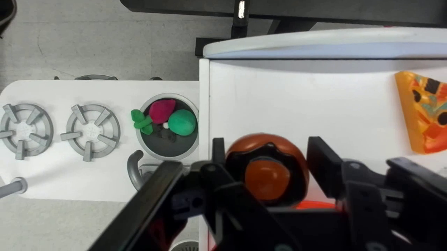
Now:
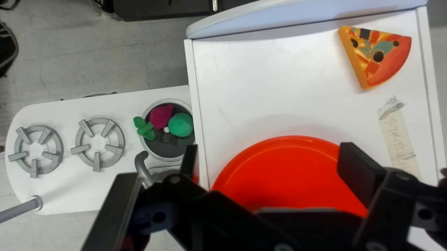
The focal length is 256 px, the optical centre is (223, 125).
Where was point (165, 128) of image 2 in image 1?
[165, 124]
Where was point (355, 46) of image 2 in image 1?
[417, 100]
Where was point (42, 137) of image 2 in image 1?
[31, 117]
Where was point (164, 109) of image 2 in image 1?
[165, 104]
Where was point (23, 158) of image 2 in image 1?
[9, 137]
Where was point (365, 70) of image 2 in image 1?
[423, 133]
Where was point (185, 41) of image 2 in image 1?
[201, 61]
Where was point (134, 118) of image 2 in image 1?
[132, 111]
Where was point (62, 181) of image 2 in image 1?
[49, 167]
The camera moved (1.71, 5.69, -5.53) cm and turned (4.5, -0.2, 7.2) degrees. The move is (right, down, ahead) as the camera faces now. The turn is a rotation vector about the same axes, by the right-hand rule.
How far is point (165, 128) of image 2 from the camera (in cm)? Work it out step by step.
In image 1: (165, 124)
Lens distortion: small
Corrected for the turn = (165, 124) rotated by (-4.5, 0.2, -7.2) degrees = (167, 151)
Disparity in y = 151 − 128 = 23 px
Pixels from centre = 151 − 125 = 26 px
Depth = (focal length × move down − pixels from centre × move ahead) / disparity = (256 × 5.69 − 26 × (-5.53)) / 23 = (1456.64 − (-143.78)) / 23 = 1600.42 / 23 = 69.6 cm
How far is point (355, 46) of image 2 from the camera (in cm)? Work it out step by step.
In image 1: (417, 100)
Lens distortion: small
Corrected for the turn = (417, 100) rotated by (-4.5, 0.2, -7.2) degrees = (413, 96)
Disparity in x = 413 − 355 = 58 px
Pixels from centre = 413 − 223 = 190 px
Depth = (focal length × move right − pixels from centre × move ahead) / disparity = (256 × 1.71 − 190 × (-5.53)) / 58 = (437.76 − (-1050.7)) / 58 = 1488.46 / 58 = 25.7 cm
